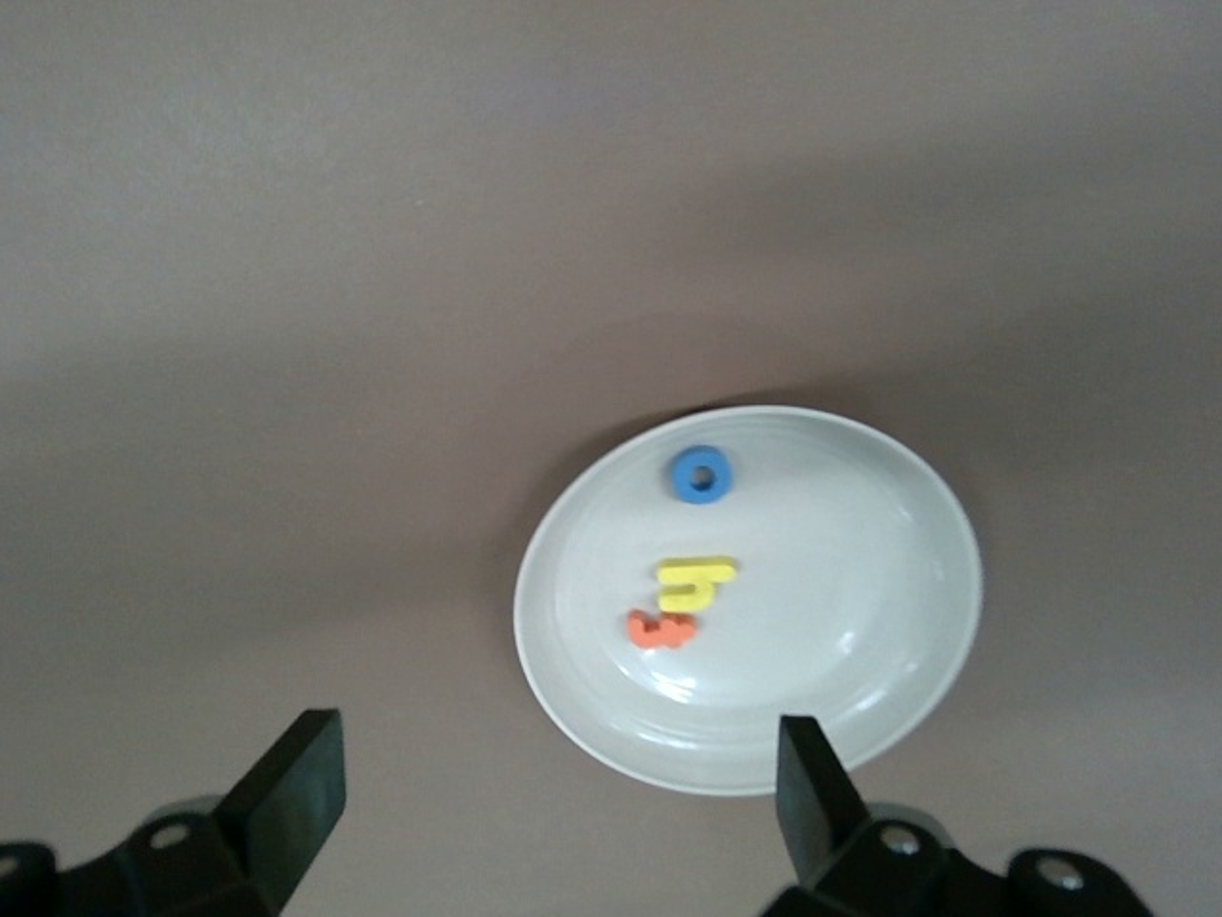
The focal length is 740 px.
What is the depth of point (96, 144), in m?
0.265
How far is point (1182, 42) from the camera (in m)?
0.251
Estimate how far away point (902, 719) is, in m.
0.341
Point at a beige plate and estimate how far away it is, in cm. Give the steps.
Pixel: (871, 642)
Edge pixels: (523, 666), (973, 531)
Size in the image = √((973 − 523)² + (666 − 531)²) = 470 px
Real size ≈ 19.8 cm
Depth = focal length × real size ÷ size in the image = 740 × 19.8 ÷ 470 = 31.2 cm
